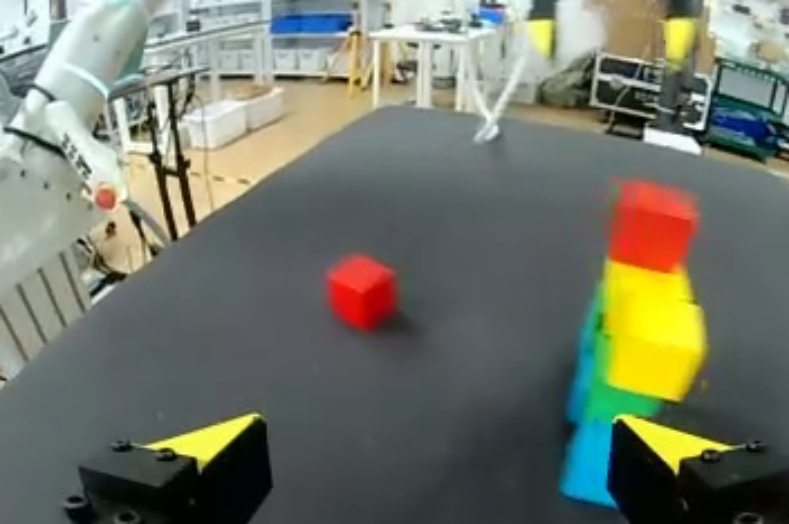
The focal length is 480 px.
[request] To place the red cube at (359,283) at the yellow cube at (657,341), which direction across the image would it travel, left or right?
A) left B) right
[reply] B
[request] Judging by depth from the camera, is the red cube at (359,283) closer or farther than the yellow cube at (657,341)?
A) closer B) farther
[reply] B
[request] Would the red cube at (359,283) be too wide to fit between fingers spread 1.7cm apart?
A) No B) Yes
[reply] B
